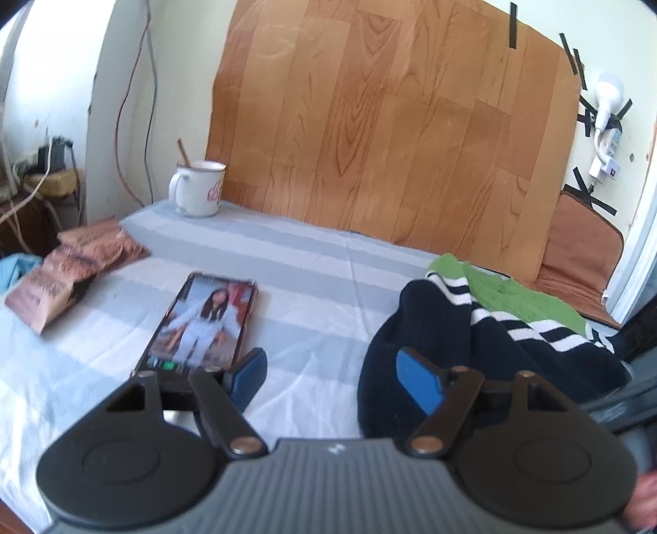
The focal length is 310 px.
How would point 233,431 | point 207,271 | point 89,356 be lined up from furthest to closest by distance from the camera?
point 207,271
point 89,356
point 233,431

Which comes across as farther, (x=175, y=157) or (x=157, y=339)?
(x=175, y=157)

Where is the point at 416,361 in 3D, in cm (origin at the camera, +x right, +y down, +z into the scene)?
(3.2, 3.1, 11.4)

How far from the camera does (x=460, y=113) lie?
1.557 ft

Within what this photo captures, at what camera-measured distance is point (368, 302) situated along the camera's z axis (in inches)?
13.81

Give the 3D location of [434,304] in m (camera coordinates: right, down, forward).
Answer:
(0.110, 0.024, 0.326)

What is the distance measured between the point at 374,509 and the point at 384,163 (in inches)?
22.16

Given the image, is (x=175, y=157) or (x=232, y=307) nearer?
(x=232, y=307)

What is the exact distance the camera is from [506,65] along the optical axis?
1.346ft

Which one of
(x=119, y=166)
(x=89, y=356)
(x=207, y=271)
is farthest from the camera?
(x=119, y=166)

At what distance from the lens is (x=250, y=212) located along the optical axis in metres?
0.553

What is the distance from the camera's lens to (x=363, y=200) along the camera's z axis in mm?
566

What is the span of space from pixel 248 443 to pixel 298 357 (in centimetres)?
19.0

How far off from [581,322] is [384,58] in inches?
23.32

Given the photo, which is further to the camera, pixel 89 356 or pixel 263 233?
pixel 263 233

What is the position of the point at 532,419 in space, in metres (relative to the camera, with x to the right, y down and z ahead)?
(0.050, 0.035, 0.060)

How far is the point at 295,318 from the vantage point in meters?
0.293

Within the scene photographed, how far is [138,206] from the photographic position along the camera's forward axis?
56.2cm

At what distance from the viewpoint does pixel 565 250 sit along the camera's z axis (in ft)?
1.838

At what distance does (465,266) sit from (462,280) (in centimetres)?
13.8

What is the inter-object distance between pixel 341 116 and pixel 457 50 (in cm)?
26.1

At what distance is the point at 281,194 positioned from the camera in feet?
1.858

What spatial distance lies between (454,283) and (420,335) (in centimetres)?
12.7
